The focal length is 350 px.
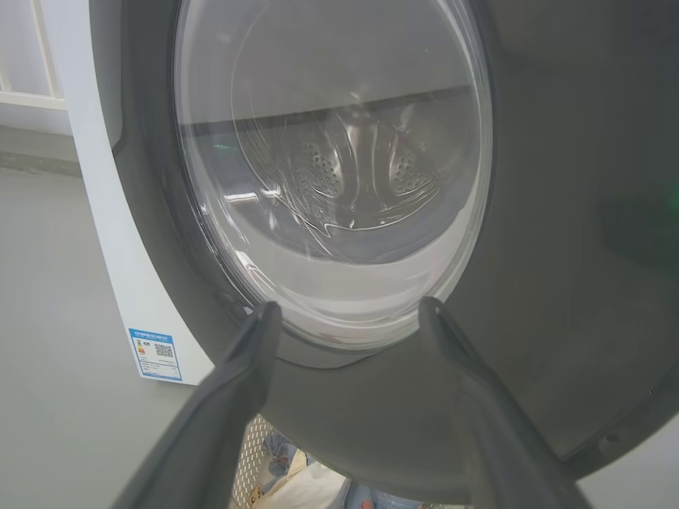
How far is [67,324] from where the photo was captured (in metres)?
0.705

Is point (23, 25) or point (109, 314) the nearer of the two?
point (109, 314)

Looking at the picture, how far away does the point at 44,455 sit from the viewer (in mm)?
484

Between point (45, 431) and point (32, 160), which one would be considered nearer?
point (45, 431)

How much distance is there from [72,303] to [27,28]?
3.378 ft

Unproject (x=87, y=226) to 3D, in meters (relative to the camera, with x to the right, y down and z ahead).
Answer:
(-0.727, -0.080, 1.029)

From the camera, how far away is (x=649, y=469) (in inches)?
21.63

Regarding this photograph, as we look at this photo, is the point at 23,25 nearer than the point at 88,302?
No

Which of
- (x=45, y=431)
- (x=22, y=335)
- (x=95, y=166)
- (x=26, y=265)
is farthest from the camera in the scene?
(x=26, y=265)

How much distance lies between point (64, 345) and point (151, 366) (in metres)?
0.227

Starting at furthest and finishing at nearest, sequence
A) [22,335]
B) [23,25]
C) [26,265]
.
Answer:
[23,25] → [26,265] → [22,335]

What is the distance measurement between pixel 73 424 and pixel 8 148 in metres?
1.249

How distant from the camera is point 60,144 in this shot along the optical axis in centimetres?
135.2

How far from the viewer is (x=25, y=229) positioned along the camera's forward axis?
983mm

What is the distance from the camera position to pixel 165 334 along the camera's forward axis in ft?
1.736

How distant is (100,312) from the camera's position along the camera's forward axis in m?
0.742

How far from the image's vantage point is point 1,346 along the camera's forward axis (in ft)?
2.091

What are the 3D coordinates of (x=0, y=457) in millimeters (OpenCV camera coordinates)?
(-480, 285, 473)

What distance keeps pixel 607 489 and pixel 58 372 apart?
96.2 cm

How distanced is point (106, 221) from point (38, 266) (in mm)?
602

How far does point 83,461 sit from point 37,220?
0.843 metres

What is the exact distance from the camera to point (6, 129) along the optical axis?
1.402 meters

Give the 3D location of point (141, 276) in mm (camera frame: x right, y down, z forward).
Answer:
(-266, 31, 476)
